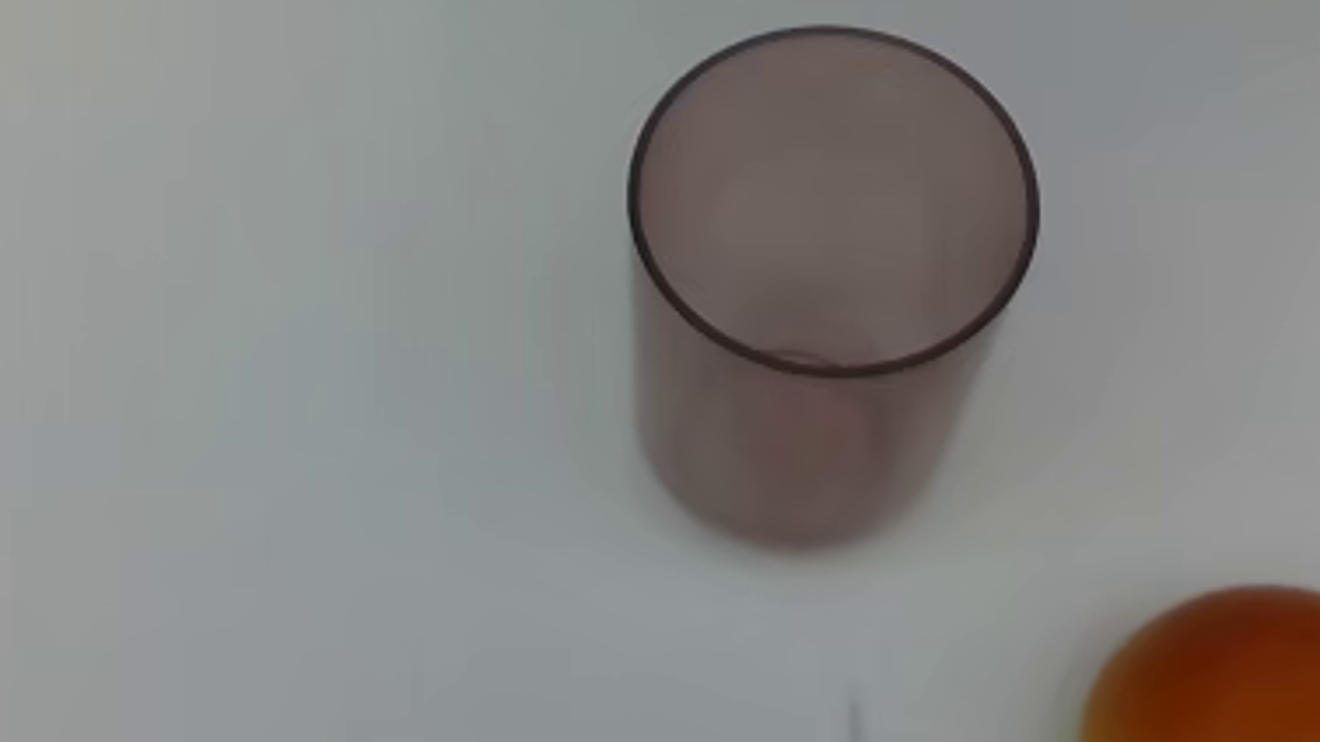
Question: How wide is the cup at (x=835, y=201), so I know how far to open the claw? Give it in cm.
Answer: Something like 6.6 cm.

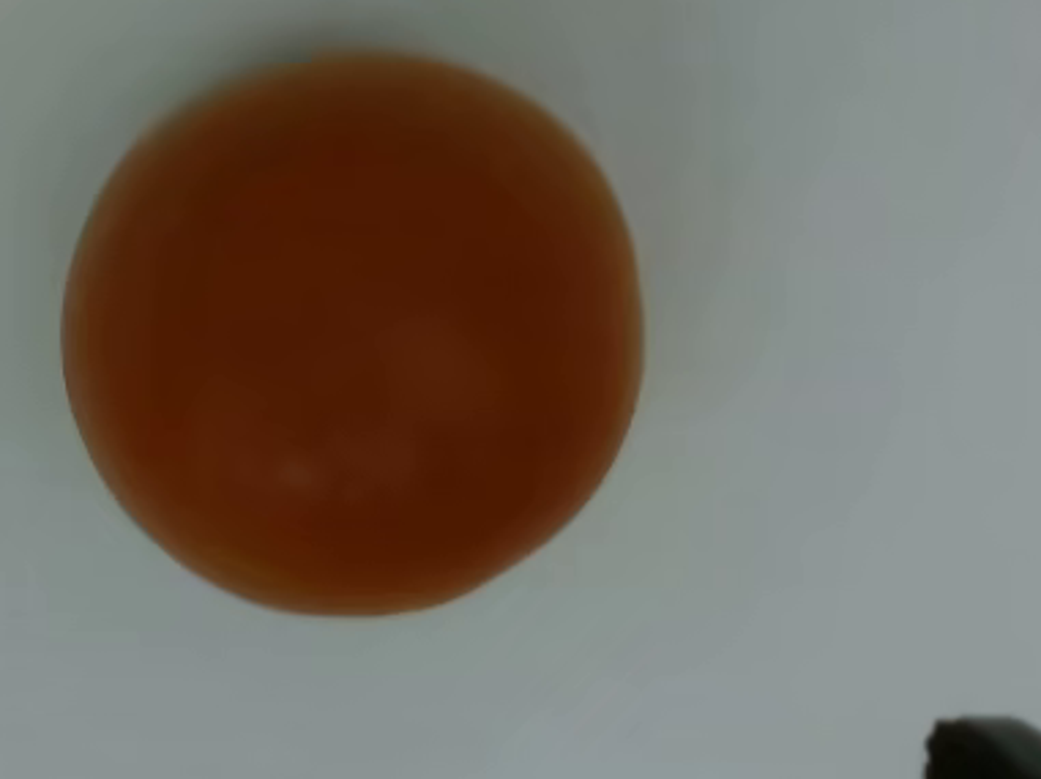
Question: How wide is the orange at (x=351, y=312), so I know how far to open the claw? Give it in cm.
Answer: Something like 6.8 cm.

